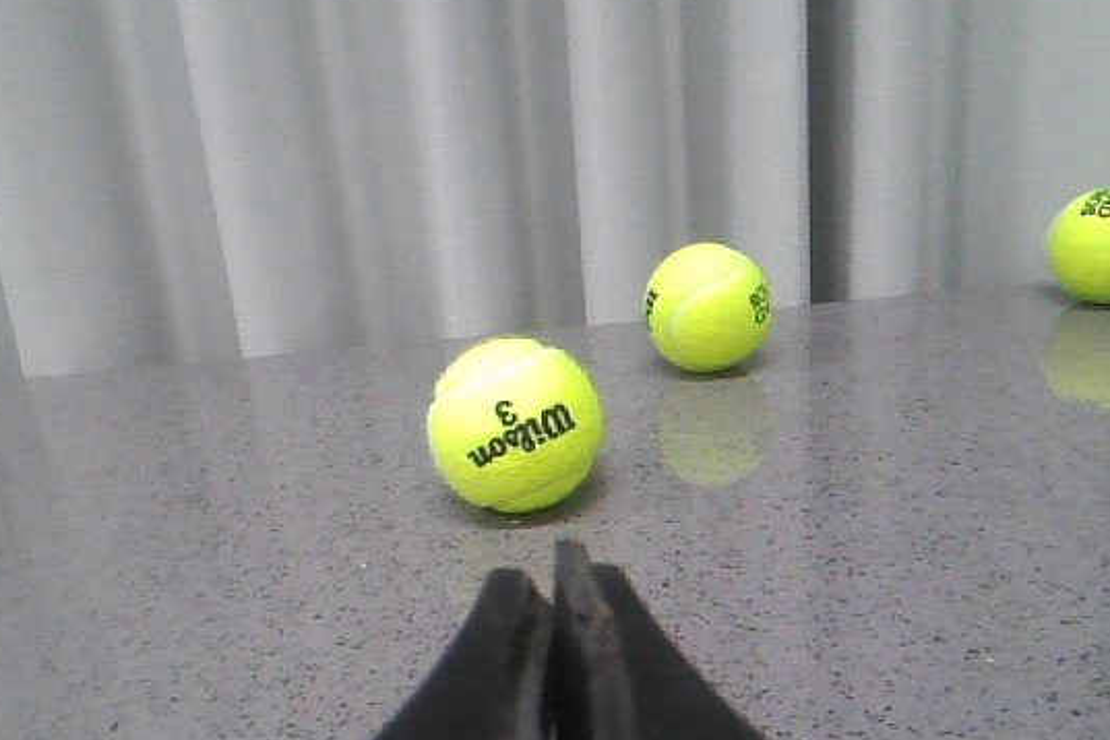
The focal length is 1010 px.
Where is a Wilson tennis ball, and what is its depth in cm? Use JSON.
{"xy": [517, 426], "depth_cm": 36.5}
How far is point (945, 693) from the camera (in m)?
0.267
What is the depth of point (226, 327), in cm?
67.3
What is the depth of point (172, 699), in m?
0.299
